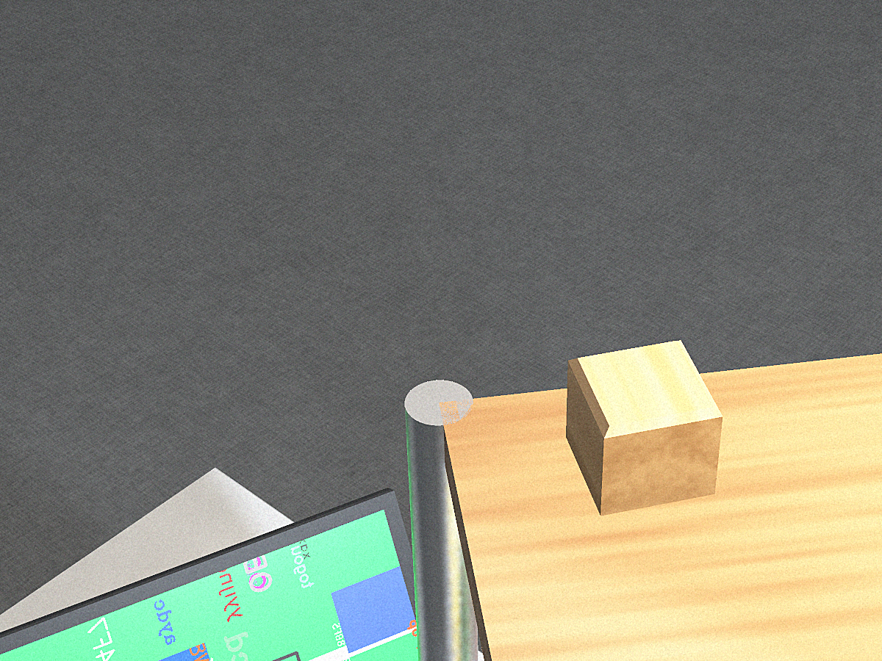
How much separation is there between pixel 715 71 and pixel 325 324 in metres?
0.916

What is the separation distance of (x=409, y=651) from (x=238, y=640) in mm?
99

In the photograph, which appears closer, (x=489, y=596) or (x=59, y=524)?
(x=489, y=596)

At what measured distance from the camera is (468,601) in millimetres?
391

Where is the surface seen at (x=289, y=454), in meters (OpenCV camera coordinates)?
(-0.194, 0.160, 2.211)

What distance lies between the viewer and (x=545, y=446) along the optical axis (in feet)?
1.142

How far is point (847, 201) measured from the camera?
103.00 inches

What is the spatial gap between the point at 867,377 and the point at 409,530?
1759 millimetres

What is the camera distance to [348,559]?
0.945m

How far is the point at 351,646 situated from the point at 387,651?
0.022 meters

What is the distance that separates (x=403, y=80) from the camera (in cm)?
292.8

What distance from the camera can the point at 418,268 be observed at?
2.513 m

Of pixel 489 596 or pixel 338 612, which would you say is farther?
pixel 338 612

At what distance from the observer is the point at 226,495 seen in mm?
1223

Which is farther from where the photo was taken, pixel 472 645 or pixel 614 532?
pixel 472 645

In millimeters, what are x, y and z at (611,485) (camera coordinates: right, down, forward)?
(32, 29, 326)

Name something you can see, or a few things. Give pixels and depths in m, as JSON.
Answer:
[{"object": "cube", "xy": [642, 427], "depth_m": 0.319}]

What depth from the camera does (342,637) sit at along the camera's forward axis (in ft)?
3.107
